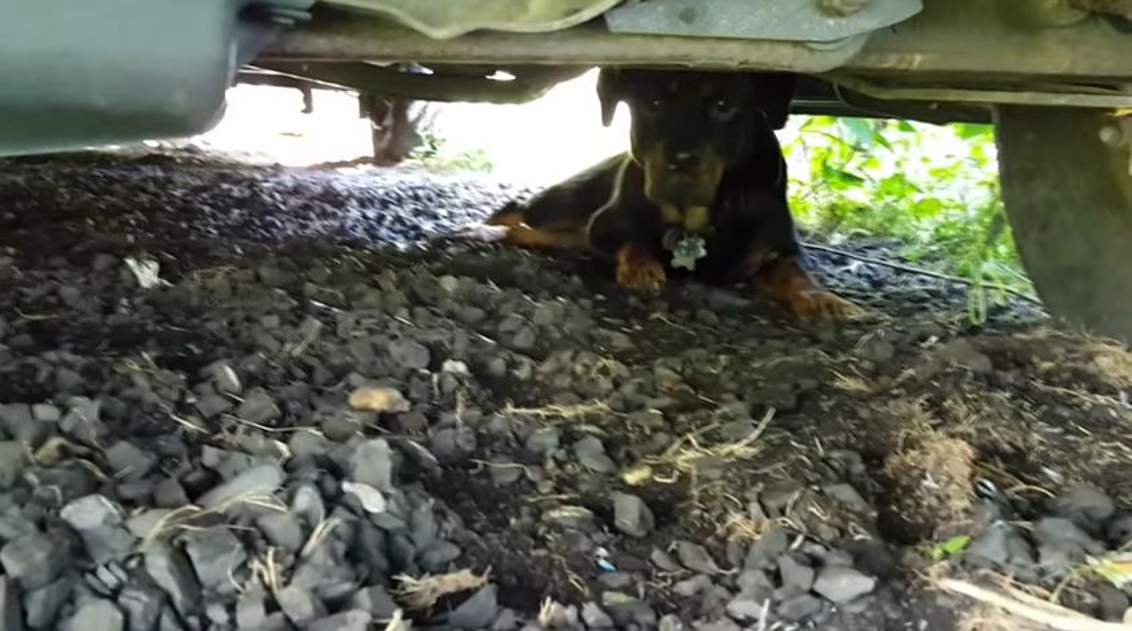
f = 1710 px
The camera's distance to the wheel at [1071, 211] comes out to 2.14 m.
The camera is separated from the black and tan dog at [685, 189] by 2.63 m.
